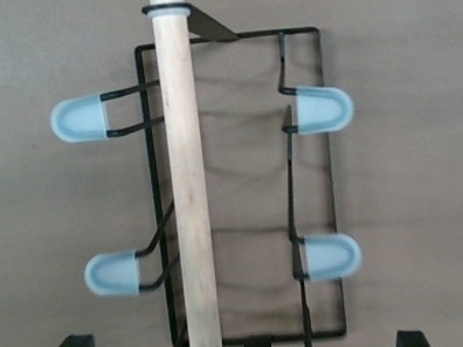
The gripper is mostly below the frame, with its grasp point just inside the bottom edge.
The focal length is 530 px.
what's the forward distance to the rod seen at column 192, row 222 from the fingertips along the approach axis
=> roughly 4.6 centimetres
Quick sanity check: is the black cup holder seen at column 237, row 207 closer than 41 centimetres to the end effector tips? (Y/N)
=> Y
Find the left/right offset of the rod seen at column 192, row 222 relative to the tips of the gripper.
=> left: 2.4 centimetres
